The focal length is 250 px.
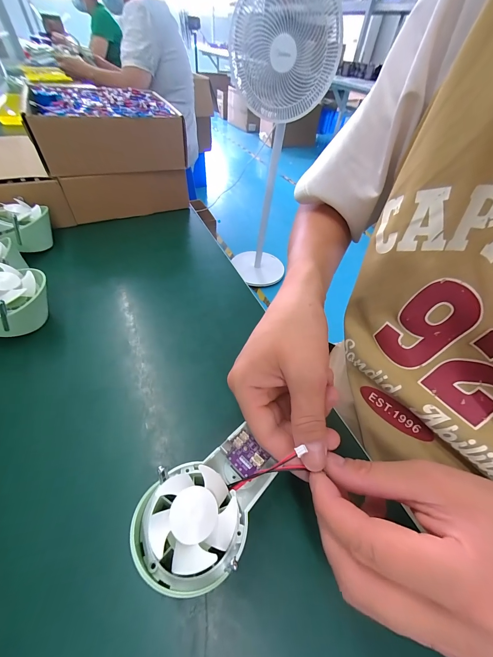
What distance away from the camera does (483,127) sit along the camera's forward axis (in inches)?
5.66

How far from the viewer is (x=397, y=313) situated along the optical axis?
0.222 meters

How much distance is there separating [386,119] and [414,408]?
23.9 cm

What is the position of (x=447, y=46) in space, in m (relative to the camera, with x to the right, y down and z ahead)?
(0.124, -0.174, 0.156)

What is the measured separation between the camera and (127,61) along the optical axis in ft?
3.751

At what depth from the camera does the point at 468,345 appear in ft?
0.671

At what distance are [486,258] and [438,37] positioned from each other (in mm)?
140

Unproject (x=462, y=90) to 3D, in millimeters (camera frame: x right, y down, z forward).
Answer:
(124, -136, 145)

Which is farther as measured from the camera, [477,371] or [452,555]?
[477,371]

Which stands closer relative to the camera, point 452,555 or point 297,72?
point 452,555

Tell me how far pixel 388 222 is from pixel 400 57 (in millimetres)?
116

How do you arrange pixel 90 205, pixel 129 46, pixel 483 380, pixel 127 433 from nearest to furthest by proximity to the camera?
pixel 483 380 < pixel 127 433 < pixel 90 205 < pixel 129 46

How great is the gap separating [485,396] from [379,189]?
19.7cm

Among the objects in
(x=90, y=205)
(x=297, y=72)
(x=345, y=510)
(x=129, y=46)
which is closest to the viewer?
(x=345, y=510)

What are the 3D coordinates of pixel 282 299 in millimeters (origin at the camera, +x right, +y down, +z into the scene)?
(26, -21, 185)

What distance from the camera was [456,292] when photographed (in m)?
0.198

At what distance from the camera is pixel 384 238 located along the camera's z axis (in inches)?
8.04

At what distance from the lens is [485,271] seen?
0.175 metres

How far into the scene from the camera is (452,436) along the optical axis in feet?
0.646

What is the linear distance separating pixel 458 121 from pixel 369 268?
0.335ft

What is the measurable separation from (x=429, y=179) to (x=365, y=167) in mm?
75

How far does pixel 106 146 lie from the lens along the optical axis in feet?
1.247

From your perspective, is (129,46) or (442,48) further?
(129,46)
